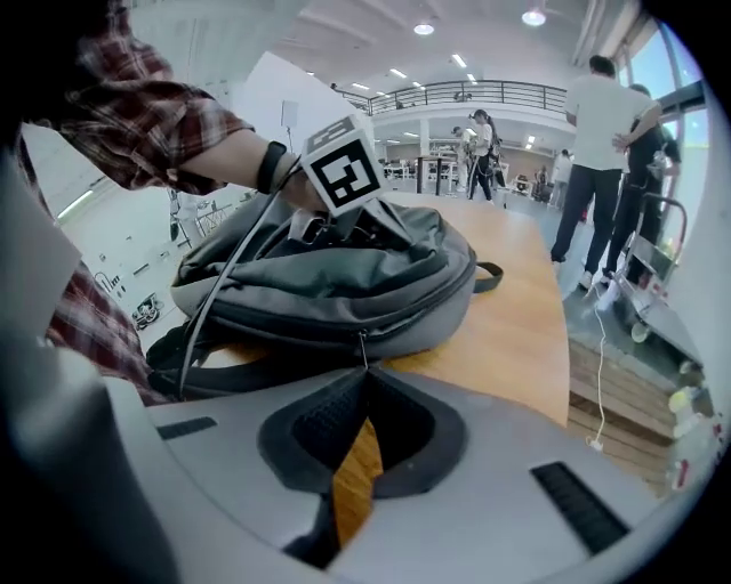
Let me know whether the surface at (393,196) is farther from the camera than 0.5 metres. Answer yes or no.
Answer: Yes.
